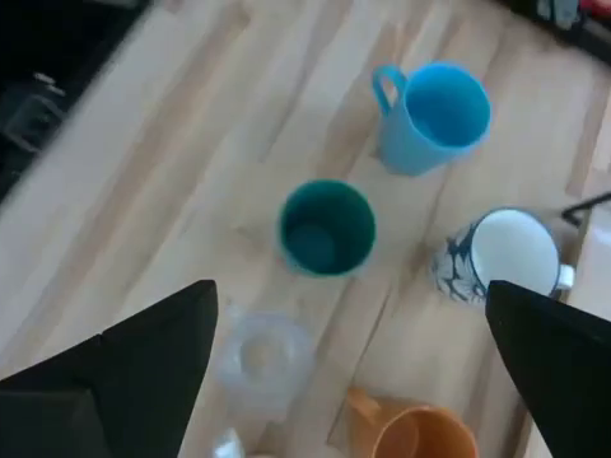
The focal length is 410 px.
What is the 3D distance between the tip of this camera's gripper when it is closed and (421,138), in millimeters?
289

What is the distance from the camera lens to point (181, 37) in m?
0.456

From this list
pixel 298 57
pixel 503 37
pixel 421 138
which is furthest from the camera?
pixel 503 37

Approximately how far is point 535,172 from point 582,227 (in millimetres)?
86

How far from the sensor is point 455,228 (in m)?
0.452

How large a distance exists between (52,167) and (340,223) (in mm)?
281

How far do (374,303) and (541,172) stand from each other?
0.872 feet

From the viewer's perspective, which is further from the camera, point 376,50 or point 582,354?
point 376,50

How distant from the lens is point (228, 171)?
1.413 ft

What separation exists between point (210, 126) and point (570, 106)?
0.451 metres

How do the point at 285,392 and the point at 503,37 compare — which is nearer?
the point at 285,392

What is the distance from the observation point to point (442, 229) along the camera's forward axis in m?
0.450

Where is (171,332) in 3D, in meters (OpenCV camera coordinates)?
(-0.025, 0.019, 0.079)

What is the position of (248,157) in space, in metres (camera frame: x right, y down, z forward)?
(-0.059, -0.075, 0.437)

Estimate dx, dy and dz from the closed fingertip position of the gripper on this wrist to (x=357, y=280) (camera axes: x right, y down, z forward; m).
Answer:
(0.037, 0.035, 0.316)

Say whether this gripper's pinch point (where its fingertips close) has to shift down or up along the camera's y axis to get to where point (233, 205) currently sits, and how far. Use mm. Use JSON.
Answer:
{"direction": "up", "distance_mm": 42}

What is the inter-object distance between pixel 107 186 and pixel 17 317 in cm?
13.9

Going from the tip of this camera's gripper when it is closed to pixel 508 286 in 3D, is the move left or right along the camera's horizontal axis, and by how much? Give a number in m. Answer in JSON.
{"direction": "right", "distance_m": 0.034}

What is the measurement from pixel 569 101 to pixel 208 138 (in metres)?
0.455

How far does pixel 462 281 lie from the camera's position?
1.157ft

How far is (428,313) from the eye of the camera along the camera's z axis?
42.7 centimetres

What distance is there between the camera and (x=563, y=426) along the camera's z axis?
0.258 ft

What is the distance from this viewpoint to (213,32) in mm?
463

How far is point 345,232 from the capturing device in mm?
392

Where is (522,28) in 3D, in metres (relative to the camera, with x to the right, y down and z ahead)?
(0.288, -0.266, 0.531)

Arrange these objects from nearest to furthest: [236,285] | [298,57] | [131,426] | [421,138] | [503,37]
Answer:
[131,426] → [421,138] → [236,285] → [298,57] → [503,37]

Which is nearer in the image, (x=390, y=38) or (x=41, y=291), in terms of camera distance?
(x=41, y=291)
